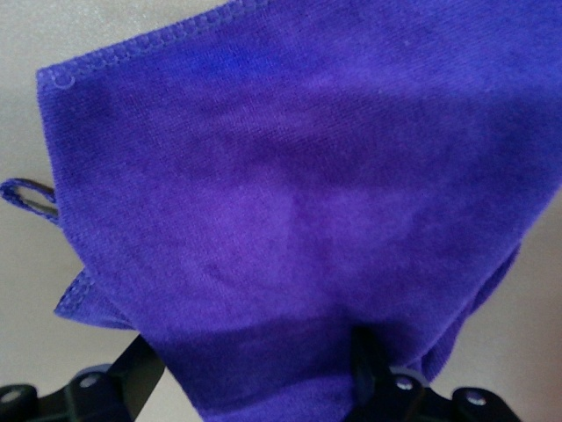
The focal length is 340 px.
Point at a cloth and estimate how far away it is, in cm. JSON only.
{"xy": [284, 173], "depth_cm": 12.3}
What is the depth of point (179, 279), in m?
0.12
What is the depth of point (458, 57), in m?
0.11
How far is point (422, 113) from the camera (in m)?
0.12
